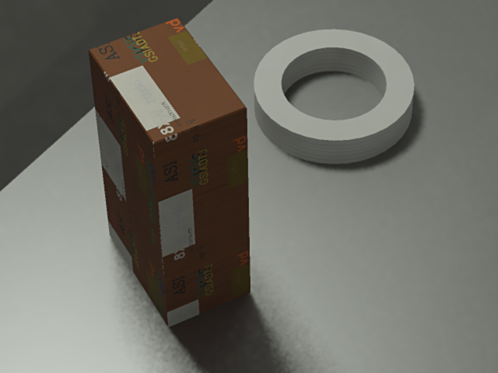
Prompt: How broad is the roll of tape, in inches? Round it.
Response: roughly 4 inches

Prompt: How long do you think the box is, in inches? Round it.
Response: roughly 8 inches

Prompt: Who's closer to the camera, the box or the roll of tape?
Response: the box

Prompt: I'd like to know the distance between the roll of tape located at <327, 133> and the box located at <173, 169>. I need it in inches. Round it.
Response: roughly 8 inches

